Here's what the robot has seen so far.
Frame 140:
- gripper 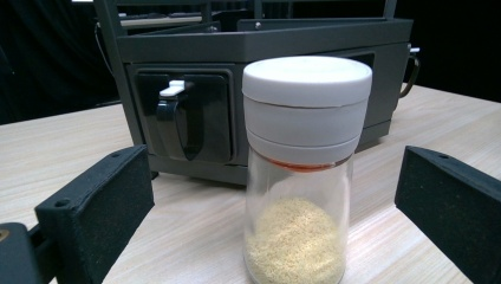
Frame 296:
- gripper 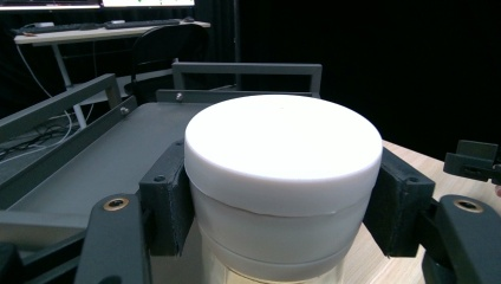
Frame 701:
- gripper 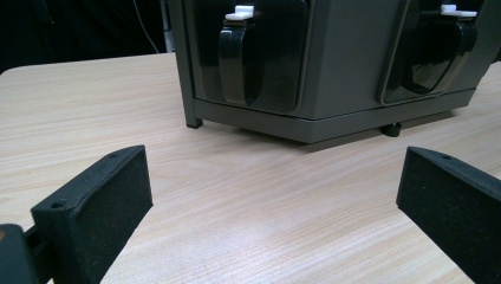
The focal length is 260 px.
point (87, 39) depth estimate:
1.863 m
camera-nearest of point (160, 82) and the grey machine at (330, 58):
The grey machine at (330, 58)
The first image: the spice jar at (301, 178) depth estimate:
0.079 m
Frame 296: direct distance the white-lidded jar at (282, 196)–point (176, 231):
0.037 m
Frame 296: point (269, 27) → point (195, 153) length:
1.305 m
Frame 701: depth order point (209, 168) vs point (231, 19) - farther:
Point (209, 168)
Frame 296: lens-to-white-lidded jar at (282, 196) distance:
0.058 m
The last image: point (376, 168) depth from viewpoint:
0.135 m
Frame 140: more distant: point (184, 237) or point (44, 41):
Point (44, 41)
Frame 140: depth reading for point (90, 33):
1.867 m
